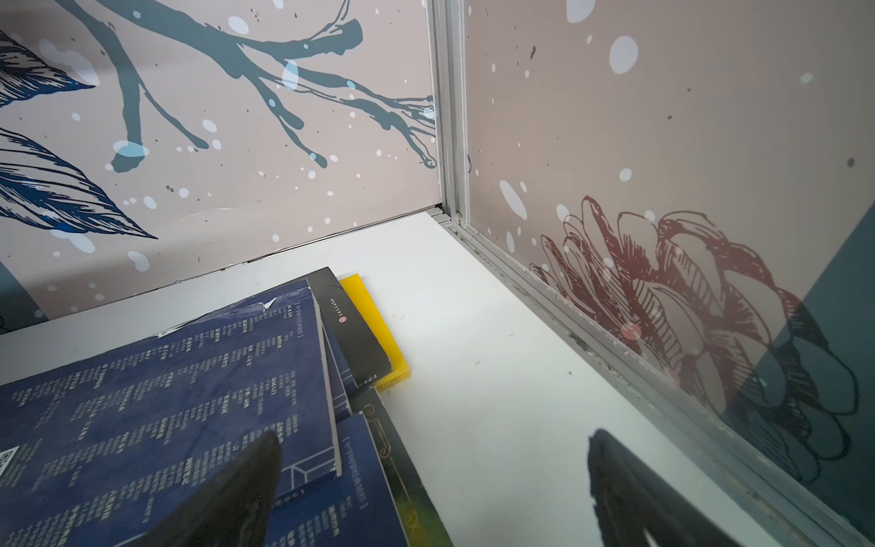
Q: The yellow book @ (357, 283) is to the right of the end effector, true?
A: no
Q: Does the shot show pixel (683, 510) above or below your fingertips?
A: below
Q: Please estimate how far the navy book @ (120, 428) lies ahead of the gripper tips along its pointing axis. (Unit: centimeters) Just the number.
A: 4.6
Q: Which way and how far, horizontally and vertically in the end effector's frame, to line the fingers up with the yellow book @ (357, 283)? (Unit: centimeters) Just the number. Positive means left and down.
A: (+8.8, +7.5)
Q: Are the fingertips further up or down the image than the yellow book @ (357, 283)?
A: down
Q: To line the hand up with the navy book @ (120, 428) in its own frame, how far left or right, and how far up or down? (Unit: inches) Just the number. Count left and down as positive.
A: (+6.6, +2.1)
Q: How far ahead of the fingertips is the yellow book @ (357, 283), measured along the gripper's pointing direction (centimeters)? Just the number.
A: 23.1
